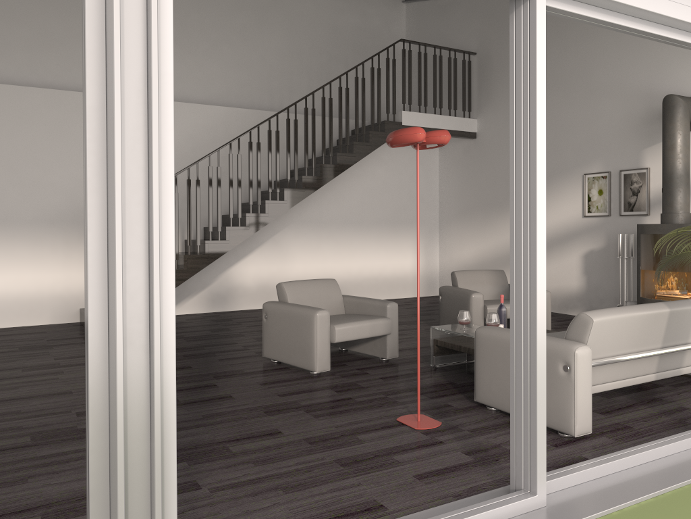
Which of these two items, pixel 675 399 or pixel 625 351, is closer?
pixel 625 351

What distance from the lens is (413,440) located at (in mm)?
3370

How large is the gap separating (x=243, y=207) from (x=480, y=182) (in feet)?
12.7

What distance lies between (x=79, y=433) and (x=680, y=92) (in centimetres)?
700

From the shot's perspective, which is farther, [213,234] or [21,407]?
[213,234]

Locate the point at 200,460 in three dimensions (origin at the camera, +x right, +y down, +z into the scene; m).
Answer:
(-0.75, 1.16, 3.10)

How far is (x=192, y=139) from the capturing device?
336 inches

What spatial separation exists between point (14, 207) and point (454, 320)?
553cm

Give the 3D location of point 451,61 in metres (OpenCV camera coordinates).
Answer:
(1.70, -2.81, 9.60)

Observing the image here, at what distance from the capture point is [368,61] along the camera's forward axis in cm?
1116

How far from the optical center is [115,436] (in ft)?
5.37

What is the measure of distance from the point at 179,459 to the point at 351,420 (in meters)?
1.09

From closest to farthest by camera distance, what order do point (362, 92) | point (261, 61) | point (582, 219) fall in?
point (582, 219), point (362, 92), point (261, 61)

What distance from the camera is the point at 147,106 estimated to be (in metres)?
1.70

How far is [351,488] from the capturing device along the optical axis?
108 inches

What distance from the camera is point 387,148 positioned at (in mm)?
10186

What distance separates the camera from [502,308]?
5.16 m

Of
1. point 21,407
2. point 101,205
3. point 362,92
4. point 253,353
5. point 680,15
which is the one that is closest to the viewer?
point 101,205

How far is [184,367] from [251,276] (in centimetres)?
384

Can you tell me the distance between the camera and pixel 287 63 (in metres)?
10.3

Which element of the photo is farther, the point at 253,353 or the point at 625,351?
the point at 253,353

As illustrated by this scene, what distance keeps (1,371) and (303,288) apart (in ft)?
8.78

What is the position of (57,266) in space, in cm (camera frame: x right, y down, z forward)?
(-370, 39, 768)
